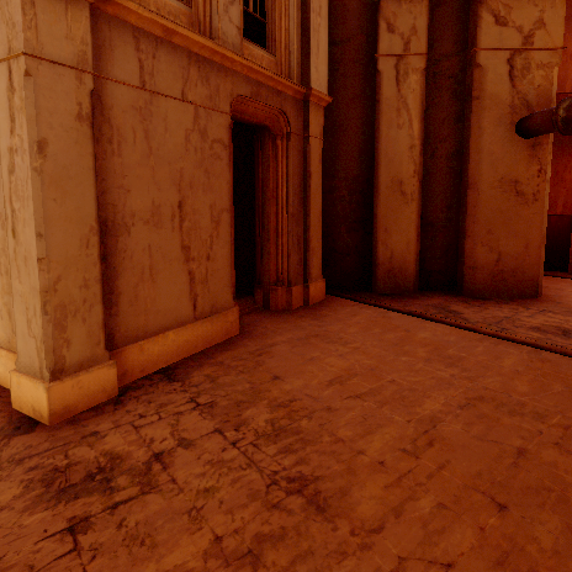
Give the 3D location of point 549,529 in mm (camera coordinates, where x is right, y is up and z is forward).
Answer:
(1876, -1710, 2839)

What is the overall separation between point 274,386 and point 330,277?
18.5ft

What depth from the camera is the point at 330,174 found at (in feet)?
32.2

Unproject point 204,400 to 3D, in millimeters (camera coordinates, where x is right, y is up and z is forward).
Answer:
(-928, -1295, 4841)

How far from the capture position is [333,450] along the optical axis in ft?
12.5

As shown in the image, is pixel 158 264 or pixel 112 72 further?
pixel 158 264

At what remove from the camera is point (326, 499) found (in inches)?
127

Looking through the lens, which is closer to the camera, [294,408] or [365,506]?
[365,506]

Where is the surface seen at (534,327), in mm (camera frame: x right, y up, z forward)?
(4638, -748, 7098)

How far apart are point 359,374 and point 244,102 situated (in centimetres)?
489

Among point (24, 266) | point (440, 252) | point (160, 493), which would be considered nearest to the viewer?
point (160, 493)

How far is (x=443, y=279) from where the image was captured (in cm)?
1000

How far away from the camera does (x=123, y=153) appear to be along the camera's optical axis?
4.86m

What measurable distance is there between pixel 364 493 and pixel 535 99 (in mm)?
9260

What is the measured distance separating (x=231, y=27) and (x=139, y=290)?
4.36 meters

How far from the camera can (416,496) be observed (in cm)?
321

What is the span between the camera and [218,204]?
634 centimetres

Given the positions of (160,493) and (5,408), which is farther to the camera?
(5,408)

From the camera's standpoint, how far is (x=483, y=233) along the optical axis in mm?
9028

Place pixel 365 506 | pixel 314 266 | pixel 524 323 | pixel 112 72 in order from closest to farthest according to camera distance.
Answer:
pixel 365 506 → pixel 112 72 → pixel 524 323 → pixel 314 266

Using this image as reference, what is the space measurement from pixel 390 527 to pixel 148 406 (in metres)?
2.93

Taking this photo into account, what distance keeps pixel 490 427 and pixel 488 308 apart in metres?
4.97

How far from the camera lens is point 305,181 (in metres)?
8.37
